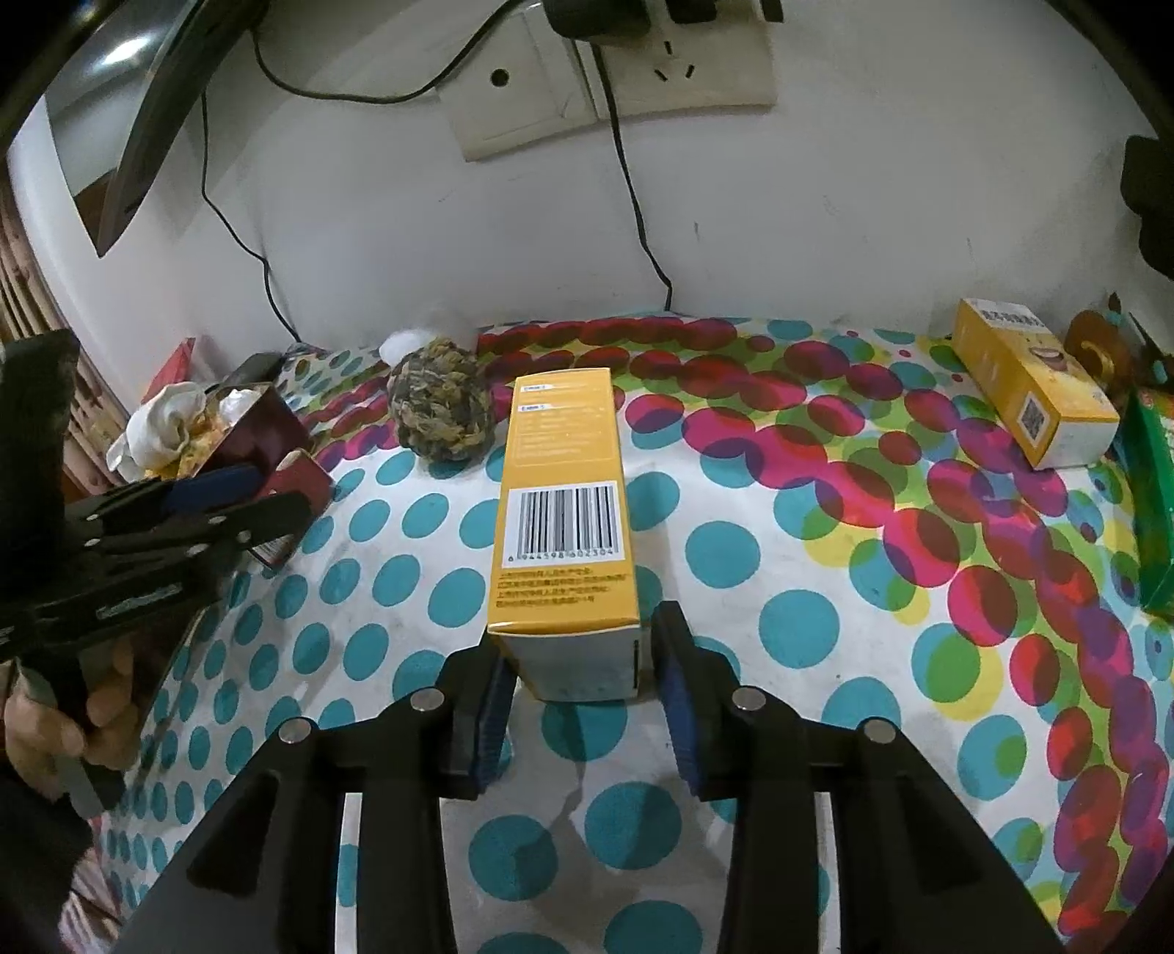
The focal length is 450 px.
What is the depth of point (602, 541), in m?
0.093
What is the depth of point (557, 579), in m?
0.088
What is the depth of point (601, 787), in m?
0.101
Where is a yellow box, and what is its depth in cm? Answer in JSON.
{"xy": [564, 614], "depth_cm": 8.3}
